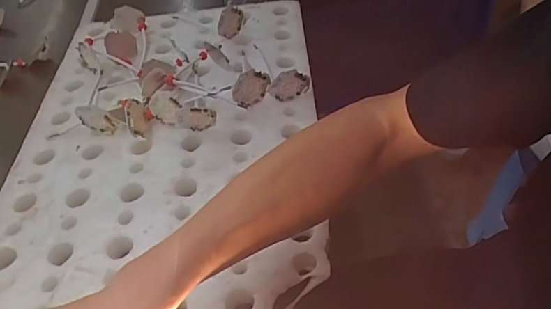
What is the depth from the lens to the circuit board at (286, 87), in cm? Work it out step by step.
Edge pixels: (270, 95), (307, 75)
Actual size across the view ≈ 5.3 cm
Size in pixels = √((307 - 270)² + (95 - 75)²) = 42 px
Focal length ≈ 460 px
Depth = focal length · actual size / size in pixels = 460 · 5.3 / 42 = 58.0 cm
